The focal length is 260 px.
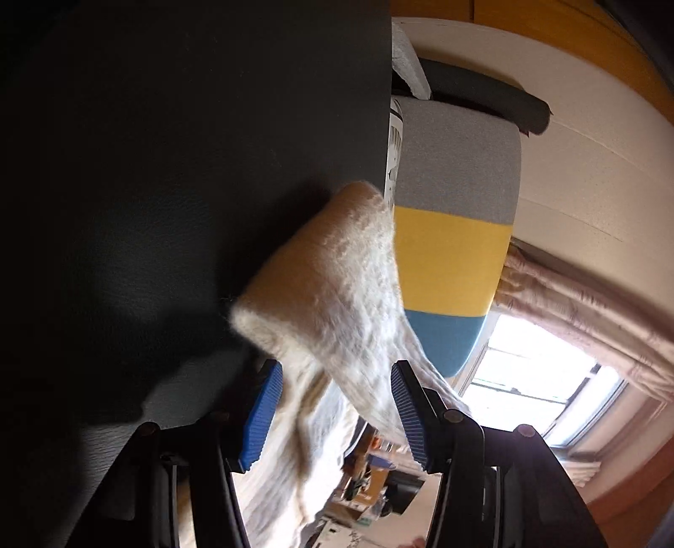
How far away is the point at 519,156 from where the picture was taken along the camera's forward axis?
23.51 inches

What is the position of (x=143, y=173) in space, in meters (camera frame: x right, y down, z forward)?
(-0.063, -0.040, 0.061)

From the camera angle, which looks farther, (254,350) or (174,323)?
(254,350)

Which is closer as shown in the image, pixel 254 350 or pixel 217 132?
pixel 217 132

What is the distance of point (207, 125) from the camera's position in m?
0.077

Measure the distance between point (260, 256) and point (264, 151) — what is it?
55 mm

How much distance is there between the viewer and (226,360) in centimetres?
12.4

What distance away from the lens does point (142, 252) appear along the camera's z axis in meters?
0.070

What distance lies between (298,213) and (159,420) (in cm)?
13.9

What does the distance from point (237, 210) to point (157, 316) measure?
59mm

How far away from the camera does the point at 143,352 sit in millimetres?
77

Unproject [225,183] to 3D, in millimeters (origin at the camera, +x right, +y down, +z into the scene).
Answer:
(-47, -48, 97)

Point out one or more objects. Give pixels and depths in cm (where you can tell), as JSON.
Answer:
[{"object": "bright window", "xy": [535, 375]}, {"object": "table", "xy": [190, 168], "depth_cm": 7.8}, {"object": "sweater", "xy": [337, 286]}]

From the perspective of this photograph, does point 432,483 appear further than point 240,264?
Yes

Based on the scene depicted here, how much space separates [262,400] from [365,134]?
0.238 meters

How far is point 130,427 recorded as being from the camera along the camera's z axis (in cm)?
7.1

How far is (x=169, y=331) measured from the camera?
8.8 centimetres

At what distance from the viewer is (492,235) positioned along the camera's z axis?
28.96 inches
